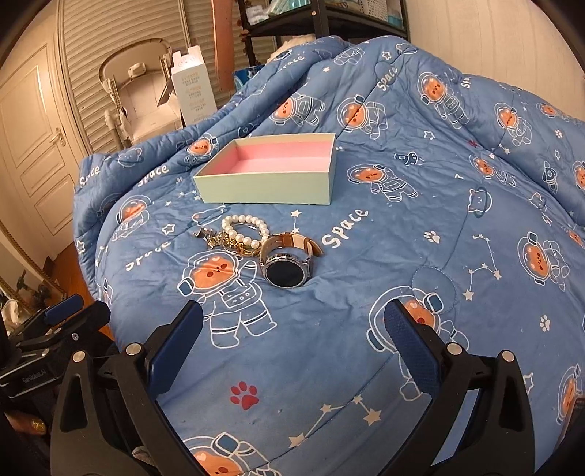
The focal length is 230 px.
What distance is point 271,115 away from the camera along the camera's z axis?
42.8 centimetres

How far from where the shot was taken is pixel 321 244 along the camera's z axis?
0.788 ft

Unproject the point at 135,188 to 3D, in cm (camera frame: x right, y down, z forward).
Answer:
(-30.2, -9.2, 35.2)

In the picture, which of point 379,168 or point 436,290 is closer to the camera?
point 436,290

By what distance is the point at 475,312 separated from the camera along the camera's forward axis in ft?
0.497

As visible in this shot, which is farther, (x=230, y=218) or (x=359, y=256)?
(x=230, y=218)

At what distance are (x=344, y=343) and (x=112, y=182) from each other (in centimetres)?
46.8

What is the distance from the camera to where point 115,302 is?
20.0cm

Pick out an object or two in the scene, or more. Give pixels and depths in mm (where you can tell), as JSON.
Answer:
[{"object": "wristwatch", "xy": [289, 262], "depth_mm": 196}, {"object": "pearl bracelet", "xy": [246, 229]}, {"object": "blue space-print quilt", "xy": [402, 227], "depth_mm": 239}, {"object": "open mint-green box", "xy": [267, 185], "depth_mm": 288}]

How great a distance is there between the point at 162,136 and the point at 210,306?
1.332 feet

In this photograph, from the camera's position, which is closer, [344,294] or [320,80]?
[344,294]

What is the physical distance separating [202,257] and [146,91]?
56.58 inches

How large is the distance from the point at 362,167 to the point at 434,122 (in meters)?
0.220

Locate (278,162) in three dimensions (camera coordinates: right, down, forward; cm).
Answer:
(-2.4, -13.5, 40.0)

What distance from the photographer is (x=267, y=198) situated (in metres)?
0.303

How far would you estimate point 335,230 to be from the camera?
0.252 m

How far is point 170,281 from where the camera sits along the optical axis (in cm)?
22.1

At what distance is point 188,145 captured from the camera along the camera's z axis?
43.6 cm
